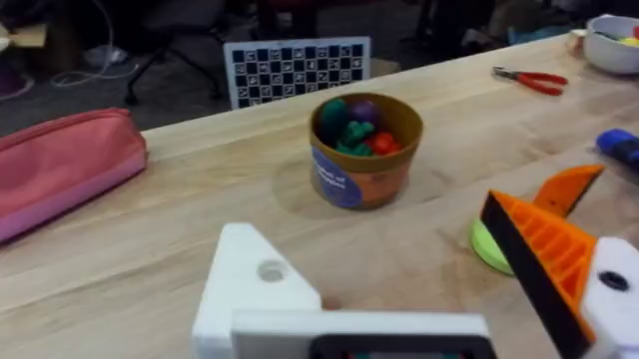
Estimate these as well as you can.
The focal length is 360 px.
Let me know whether the spot at pixel x=333, y=222 is farther from the camera than 30 cm. Return a boolean.
True
Which object has the greater depth, the spot at pixel x=330, y=120 or the spot at pixel x=23, y=111?
The spot at pixel x=23, y=111
How far apart, point to point, are the spot at pixel x=23, y=111 and the spot at pixel x=333, y=222, in centimetres?
About 286.6 cm
Estimate the distance from the camera to the spot at pixel x=445, y=171. Report lengths in centimetres.
About 52.8 cm
Is the spot at pixel x=159, y=115 nearer the camera than the spot at pixel x=265, y=203 is? Return a boolean.
False
Can you tell how far the spot at pixel x=155, y=306 is from the camera, in centimetres?
About 38.4 cm
Between the spot at pixel x=155, y=306 and the spot at pixel x=445, y=171, what's the distance, in centimetres?
About 41.3 cm
